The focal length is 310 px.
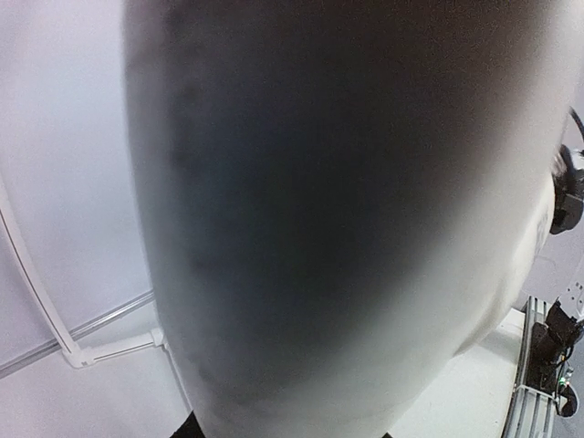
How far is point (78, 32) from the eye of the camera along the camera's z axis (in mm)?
359

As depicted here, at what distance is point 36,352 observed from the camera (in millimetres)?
429

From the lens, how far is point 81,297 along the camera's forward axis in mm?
515

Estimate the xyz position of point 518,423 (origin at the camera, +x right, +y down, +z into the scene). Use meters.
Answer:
(0.405, 0.364, 0.342)

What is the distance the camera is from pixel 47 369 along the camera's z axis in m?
0.406

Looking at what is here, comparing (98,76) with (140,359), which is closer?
(98,76)

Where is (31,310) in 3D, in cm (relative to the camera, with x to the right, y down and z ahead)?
(-47.1, 18.1, 42.6)

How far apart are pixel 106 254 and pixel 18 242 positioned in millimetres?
230

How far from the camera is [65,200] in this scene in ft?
1.453

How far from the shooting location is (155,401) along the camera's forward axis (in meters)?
0.406

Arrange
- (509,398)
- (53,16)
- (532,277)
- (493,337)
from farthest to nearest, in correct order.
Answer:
(532,277) → (493,337) → (509,398) → (53,16)

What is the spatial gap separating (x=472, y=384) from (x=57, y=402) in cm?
73.2

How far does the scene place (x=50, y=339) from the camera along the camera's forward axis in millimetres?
463

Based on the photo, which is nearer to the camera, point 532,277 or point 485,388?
point 485,388

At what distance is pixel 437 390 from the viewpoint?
1.455ft

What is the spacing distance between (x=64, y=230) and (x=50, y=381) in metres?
0.278

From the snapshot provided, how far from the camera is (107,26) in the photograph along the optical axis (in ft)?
1.281

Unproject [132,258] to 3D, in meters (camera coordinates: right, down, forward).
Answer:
(-0.315, 0.094, 0.590)

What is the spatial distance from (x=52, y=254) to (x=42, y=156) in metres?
0.175

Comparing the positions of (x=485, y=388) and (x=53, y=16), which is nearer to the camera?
(x=53, y=16)

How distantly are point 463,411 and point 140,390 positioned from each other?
0.547m

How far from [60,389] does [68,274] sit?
8.48 inches

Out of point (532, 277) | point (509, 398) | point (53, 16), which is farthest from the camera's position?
point (532, 277)
